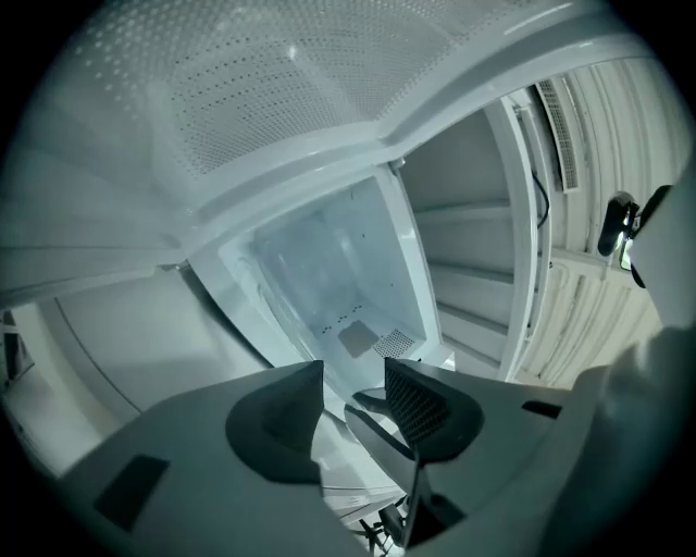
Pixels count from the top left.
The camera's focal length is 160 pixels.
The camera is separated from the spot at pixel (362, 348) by 33.3 centimetres.
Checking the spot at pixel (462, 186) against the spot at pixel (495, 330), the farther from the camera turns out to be the spot at pixel (495, 330).
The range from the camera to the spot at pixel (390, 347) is 30.3 centimetres.
